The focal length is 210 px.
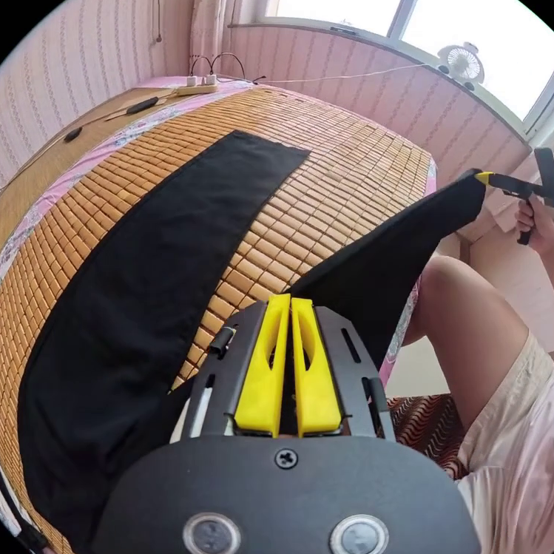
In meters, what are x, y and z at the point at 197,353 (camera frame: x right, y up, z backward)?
(-0.117, -0.108, -0.279)

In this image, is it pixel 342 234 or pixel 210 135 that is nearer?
pixel 342 234

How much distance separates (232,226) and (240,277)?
0.107 m

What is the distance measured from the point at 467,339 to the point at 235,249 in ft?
1.577

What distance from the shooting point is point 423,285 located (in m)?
0.419

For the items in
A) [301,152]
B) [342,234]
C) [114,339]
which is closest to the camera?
[114,339]

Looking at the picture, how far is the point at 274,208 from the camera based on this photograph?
41.7cm

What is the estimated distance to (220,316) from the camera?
30.7cm

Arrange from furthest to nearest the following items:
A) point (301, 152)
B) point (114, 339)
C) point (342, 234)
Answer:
point (301, 152), point (342, 234), point (114, 339)

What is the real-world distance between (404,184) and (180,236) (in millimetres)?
620

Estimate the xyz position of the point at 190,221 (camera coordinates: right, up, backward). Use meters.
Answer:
(-0.169, 0.109, -0.385)

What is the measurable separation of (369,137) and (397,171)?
226 mm

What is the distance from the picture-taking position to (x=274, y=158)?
0.501 m

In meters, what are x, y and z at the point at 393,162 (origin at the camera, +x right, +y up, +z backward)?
(0.392, 0.407, -0.592)

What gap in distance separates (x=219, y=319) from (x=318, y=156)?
0.504 metres

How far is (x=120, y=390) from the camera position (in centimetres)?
23.7

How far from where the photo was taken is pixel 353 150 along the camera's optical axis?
58.3cm

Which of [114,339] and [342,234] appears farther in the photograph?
[342,234]

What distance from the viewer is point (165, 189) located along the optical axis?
0.427 meters

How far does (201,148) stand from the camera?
522 millimetres

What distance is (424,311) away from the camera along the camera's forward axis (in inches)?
15.96

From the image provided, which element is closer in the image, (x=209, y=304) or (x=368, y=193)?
(x=209, y=304)
